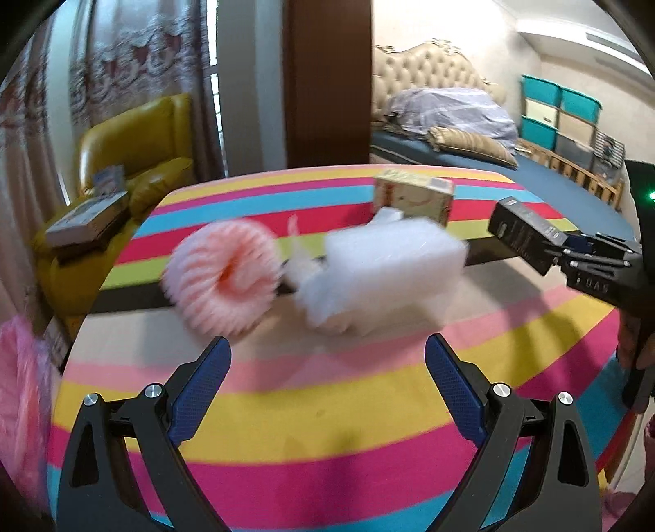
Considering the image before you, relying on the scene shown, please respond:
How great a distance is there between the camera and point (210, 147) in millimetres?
1386

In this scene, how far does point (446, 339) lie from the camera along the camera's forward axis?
170 mm

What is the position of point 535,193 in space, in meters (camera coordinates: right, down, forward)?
(0.924, -0.345, 0.819)

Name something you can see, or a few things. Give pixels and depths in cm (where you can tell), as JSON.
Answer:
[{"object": "pink foam fruit net", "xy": [225, 277]}, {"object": "white foam block", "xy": [384, 273], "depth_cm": 13.6}]

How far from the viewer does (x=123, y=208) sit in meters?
0.836

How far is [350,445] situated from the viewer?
0.116 m

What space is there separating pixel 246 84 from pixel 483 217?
1.425 meters

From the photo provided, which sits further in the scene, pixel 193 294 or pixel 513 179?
pixel 513 179

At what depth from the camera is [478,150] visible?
3.719 feet

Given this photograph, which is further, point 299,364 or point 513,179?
point 513,179

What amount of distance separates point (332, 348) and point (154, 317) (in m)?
0.162

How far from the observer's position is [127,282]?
0.222 meters

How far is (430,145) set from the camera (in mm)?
1303

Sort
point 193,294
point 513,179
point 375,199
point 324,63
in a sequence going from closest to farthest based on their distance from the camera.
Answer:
point 193,294 → point 375,199 → point 324,63 → point 513,179

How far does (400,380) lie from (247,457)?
10.7 cm

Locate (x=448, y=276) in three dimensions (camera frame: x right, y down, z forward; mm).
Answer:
(77, 4, 151)

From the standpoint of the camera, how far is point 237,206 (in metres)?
0.348

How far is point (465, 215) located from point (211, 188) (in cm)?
43.6
